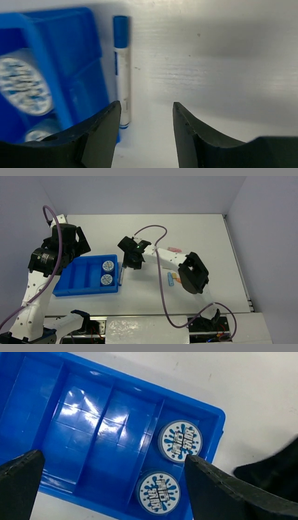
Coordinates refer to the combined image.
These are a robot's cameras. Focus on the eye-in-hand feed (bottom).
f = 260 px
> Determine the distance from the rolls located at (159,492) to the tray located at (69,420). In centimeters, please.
Straight line: 19.1cm.
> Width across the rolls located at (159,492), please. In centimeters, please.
Probably around 6.1cm.
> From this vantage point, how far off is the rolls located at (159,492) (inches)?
The camera is 15.0in from the rolls located at (159,492).
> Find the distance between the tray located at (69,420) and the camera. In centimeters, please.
44.9cm or so.
